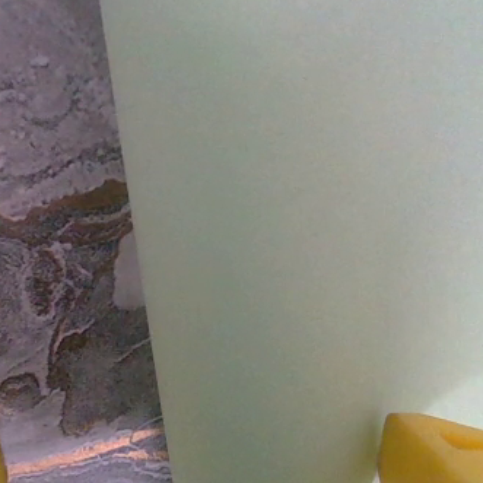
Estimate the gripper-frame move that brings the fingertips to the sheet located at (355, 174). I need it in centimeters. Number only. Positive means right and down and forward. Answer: [2.5, -4.3, 1.0]
